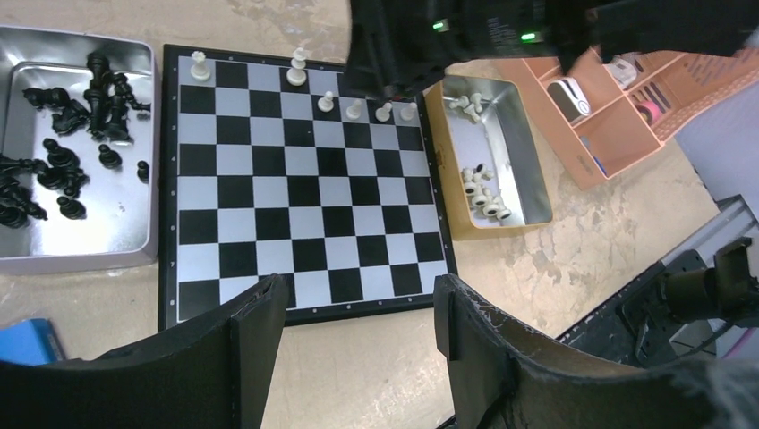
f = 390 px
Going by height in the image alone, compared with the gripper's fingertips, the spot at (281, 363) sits lower.
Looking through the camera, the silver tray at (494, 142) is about 50 cm away.
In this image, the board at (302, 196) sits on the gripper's left.
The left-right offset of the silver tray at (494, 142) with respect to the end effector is 15 cm right.
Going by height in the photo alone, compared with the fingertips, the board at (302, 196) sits higher.
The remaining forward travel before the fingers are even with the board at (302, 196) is 19 cm.
